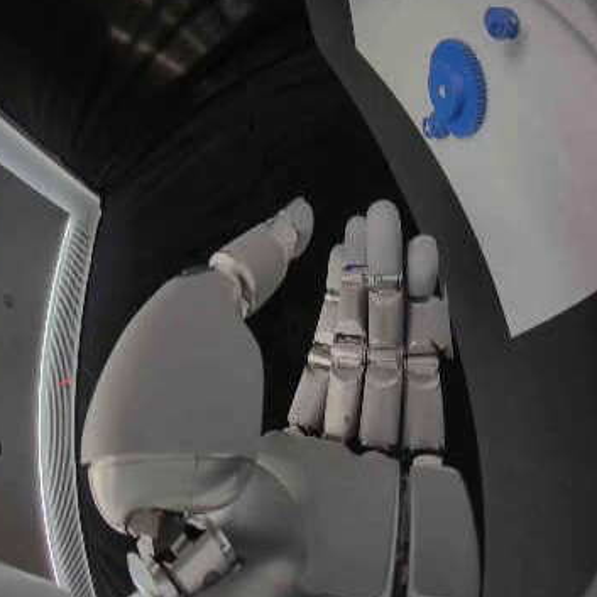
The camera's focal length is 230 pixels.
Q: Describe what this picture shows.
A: A grey robot hand is held open over a dark surface, with a few blue parts, including a toothed wheel, lying on a white surface at the upper right.
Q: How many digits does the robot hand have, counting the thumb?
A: The robot hand has five digits, counting the thumb.
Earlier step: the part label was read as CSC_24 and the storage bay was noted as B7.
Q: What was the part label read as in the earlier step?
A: The part label was read as CSC_24.
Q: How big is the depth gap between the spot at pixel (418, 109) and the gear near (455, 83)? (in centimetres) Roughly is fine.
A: The depth of the spot at pixel (418, 109) minus the depth of the gear near (455, 83) comes out to 9 centimeters.
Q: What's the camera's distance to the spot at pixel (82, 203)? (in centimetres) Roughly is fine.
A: The range from the camera to the spot at pixel (82, 203) is 114 centimeters.
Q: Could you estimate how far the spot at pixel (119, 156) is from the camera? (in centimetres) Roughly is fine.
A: The spot at pixel (119, 156) appears at a camera distance of 115 centimeters.
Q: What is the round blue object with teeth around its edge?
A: It is a gear.
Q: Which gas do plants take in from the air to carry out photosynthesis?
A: Carbon dioxide
